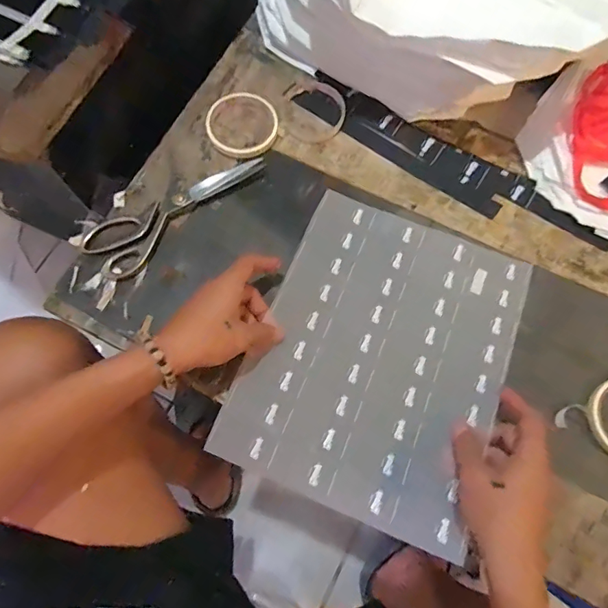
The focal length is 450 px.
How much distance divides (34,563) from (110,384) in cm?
25.0

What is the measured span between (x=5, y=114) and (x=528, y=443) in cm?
65.3

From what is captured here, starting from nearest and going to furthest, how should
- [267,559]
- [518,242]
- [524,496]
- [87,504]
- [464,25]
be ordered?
[524,496] < [87,504] < [464,25] < [518,242] < [267,559]

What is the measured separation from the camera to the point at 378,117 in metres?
0.58

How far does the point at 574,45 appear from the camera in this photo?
0.44m

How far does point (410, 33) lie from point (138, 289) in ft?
1.31

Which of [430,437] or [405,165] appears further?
[405,165]

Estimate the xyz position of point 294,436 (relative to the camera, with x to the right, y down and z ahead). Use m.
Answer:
(-0.009, 0.133, 0.450)

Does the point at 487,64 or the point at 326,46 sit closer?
the point at 487,64

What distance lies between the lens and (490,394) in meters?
0.45

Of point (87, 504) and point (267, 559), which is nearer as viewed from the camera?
point (87, 504)

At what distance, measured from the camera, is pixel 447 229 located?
21.15 inches

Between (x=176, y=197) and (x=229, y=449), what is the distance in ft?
0.95

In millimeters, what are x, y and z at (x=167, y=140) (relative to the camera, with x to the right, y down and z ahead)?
(-172, -206, 565)

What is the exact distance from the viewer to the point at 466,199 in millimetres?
550

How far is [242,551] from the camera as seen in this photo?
0.77 meters

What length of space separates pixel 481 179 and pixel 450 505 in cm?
37.7

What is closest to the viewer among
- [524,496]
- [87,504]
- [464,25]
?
[524,496]

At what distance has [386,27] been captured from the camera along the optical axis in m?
0.47

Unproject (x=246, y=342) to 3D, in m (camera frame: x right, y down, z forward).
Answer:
(-0.054, 0.036, 0.421)

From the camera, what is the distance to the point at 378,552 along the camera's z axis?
76.1 centimetres

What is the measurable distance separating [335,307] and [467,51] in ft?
0.99

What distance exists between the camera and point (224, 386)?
467 mm
